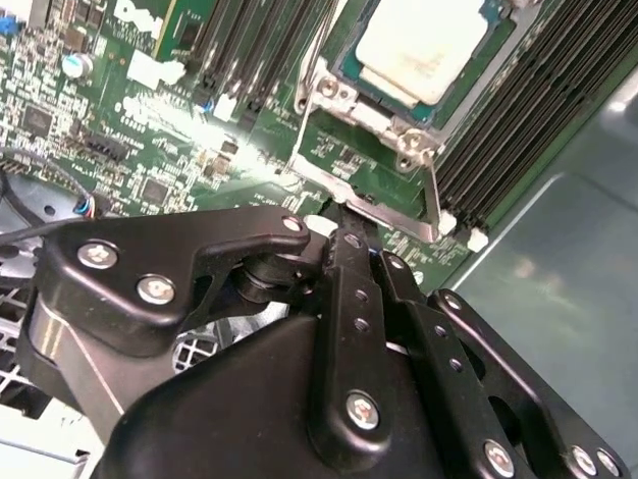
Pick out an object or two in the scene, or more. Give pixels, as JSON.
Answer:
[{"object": "silvery locking lever", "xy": [434, 194]}]

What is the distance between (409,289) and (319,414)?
64mm

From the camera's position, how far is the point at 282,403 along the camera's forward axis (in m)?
0.064

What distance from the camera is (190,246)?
8.5cm

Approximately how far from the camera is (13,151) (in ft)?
0.576

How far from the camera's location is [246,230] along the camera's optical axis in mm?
102

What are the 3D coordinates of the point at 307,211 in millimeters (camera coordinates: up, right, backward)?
(14, -6, -208)

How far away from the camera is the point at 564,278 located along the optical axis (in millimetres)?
166

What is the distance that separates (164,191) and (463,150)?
146 mm

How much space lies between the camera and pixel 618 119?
0.176 meters

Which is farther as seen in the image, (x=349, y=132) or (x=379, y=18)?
(x=349, y=132)

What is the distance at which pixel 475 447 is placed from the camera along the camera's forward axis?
0.065 m

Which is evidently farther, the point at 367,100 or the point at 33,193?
the point at 33,193

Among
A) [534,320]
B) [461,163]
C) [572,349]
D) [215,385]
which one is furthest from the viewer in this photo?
[461,163]

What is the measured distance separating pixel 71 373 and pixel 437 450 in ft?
0.209

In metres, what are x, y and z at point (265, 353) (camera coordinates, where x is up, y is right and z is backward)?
(-0.020, -0.009, -0.072)

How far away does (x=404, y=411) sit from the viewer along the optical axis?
0.075 metres
